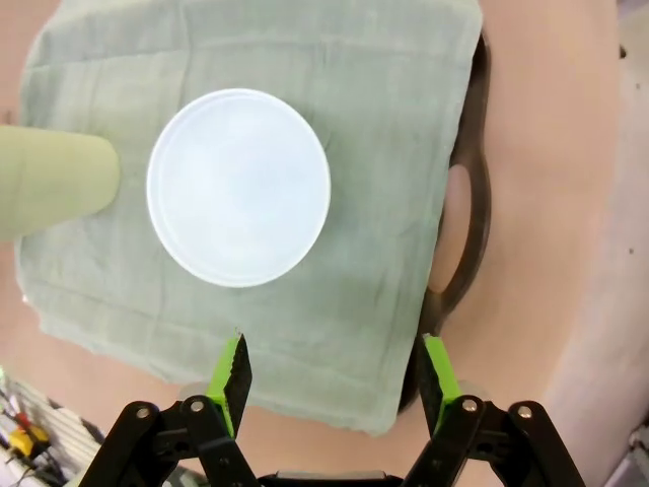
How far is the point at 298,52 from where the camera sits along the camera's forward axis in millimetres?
219

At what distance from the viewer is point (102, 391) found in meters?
0.331

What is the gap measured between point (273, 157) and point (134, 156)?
0.448 ft

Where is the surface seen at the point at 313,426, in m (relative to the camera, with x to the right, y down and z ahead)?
(-0.014, 0.152, 0.295)

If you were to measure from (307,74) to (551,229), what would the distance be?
0.201 metres

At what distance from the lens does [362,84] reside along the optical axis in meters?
0.219

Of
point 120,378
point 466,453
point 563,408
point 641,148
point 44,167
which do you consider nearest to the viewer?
point 466,453

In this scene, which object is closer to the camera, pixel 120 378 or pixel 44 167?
pixel 44 167

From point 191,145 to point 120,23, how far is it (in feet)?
0.491

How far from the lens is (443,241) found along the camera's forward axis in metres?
0.238

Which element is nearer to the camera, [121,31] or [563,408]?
[121,31]

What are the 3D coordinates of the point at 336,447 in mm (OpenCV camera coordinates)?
(6, 175, 298)

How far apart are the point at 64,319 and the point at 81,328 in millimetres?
26

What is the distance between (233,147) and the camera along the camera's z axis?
0.207 m

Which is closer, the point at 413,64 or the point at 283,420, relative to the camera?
the point at 413,64

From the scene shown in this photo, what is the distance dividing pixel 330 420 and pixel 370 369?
62 mm

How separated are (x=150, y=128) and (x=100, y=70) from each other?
0.083 meters

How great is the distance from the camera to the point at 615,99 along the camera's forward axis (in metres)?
0.200

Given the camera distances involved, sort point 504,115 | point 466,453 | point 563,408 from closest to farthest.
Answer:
point 466,453 < point 504,115 < point 563,408

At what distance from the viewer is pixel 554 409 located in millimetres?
1172

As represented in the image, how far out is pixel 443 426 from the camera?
0.089 metres

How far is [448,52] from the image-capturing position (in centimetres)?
19.6

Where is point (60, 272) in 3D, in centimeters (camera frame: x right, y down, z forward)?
(-25.9, 2.0, 28.8)
